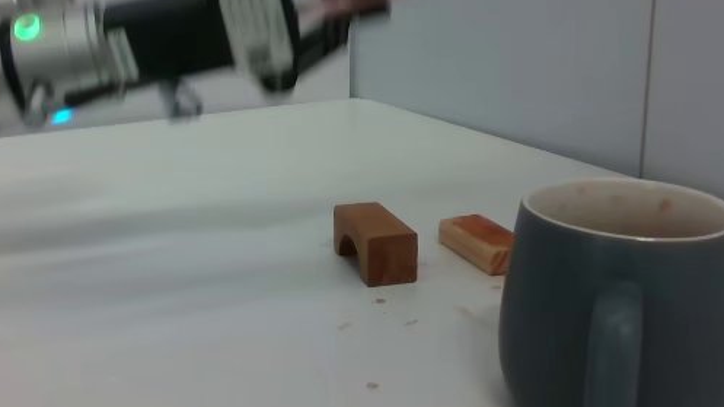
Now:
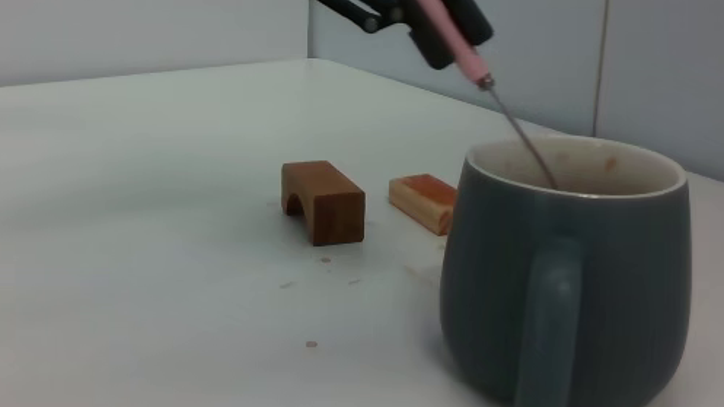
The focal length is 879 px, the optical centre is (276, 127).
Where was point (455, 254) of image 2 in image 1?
[514, 298]
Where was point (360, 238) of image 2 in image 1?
[413, 279]
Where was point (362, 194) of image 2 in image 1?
[414, 236]
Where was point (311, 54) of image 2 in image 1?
[353, 94]
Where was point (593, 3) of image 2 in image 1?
[637, 42]
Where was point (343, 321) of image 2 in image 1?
[401, 362]
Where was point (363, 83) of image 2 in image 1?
[406, 123]
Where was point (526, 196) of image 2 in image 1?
[584, 240]
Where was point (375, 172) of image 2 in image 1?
[421, 211]
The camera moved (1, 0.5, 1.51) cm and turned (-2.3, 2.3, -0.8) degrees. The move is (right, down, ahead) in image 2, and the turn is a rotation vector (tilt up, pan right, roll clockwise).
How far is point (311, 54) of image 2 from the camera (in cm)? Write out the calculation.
Match in image 1: (353, 94)
Lens distortion: small
Corrected for the turn = (353, 94) rotated by (2.3, -2.3, 0.8) degrees = (318, 60)
Parallax in x = 318 - 311 = 7 px, too small to triangulate
Depth by eye: about 103.0 cm
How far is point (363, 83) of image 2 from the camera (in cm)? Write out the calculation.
Match in image 1: (406, 123)
Lens distortion: small
Corrected for the turn = (406, 123) rotated by (2.3, -2.3, 0.8) degrees = (371, 89)
Parallax in x = 371 - 363 = 8 px, too small to triangulate
Depth by eye: about 89.5 cm
